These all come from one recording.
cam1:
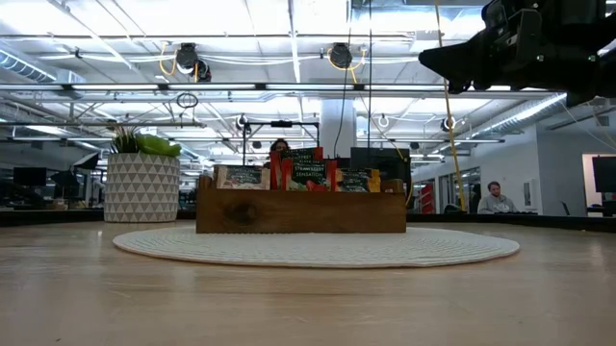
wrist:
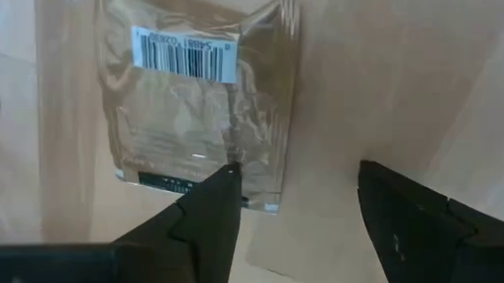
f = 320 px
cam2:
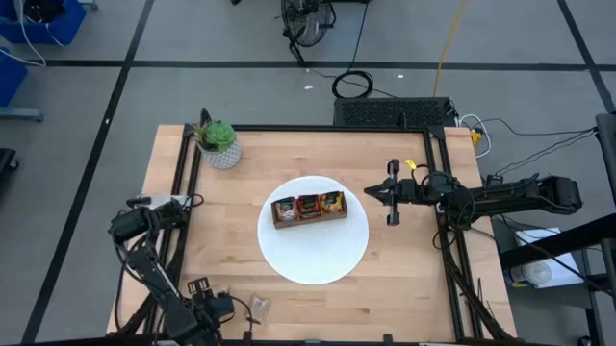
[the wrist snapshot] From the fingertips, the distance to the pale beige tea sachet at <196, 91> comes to 43 mm.
